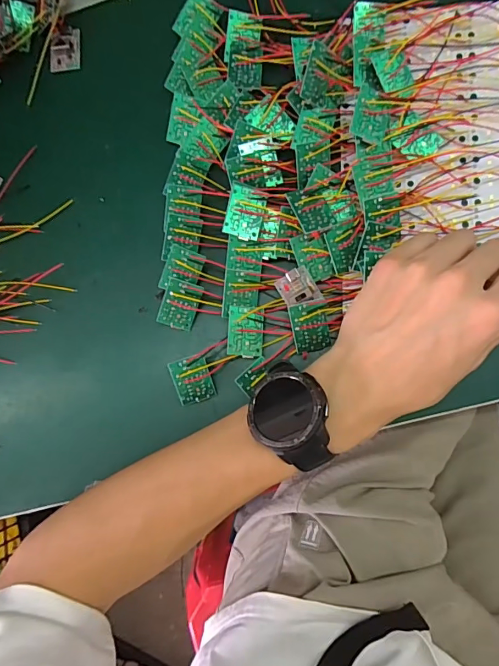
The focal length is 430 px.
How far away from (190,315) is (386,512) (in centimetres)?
25.5

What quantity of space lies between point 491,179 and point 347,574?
0.34 m

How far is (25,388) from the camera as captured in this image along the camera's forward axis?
34.5 cm

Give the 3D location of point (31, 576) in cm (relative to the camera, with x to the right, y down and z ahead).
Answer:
(-13.7, 15.3, 27.1)

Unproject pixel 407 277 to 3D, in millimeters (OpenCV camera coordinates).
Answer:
(90, -32, 246)

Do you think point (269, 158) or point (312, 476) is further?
point (312, 476)

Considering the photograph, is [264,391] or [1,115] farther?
[1,115]

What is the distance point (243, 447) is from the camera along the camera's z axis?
0.876ft

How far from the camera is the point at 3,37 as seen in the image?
36.2 centimetres

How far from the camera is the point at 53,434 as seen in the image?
1.103ft

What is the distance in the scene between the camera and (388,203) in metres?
0.30

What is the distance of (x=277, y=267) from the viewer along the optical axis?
31.8 cm

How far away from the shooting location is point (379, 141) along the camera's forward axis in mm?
303

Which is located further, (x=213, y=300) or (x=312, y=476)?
(x=312, y=476)

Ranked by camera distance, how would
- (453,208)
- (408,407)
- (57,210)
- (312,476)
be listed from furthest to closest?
(312,476) > (57,210) > (453,208) > (408,407)

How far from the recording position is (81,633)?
0.26 m

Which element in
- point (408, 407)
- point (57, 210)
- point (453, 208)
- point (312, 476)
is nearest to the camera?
point (408, 407)

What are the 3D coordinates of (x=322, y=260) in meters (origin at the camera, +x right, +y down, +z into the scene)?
(0.053, -0.052, 0.309)

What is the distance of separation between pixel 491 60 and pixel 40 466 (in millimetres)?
455

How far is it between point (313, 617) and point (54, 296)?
345mm

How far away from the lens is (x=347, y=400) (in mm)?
253

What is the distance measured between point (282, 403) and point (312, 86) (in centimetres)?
22.0

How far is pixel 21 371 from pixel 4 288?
0.225 feet
